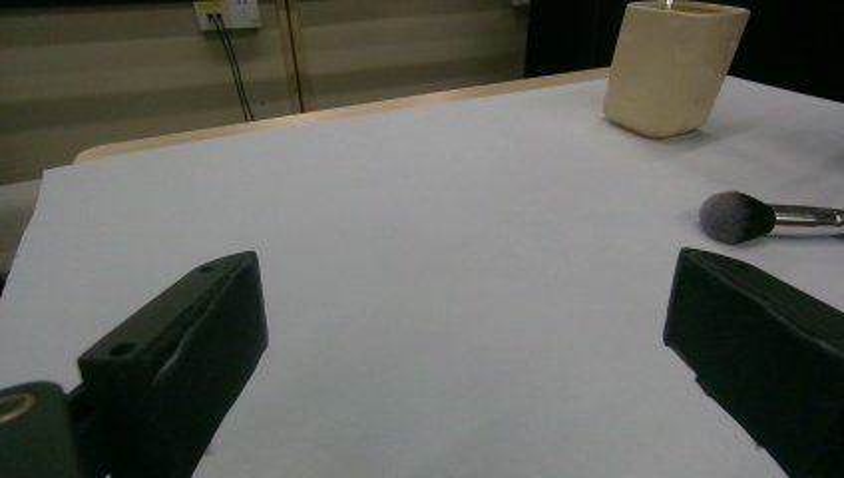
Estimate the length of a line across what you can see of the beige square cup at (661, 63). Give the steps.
True size ~ 10.0 cm
Opposite edges: (616, 50), (724, 81)
Size in the image = sqrt((724 - 616)**2 + (81 - 50)**2) = 112 px
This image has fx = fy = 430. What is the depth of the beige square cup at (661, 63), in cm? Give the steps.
Depth = focal length * true size / size in the image = 430 * 10.0 / 112 = 38.4 cm
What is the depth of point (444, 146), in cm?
39.2
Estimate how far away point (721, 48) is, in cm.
36.8
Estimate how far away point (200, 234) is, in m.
0.28
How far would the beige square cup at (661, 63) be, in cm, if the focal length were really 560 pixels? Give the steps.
Depth = focal length * true size / size in the image = 560 * 10.0 / 112 = 50.0 cm
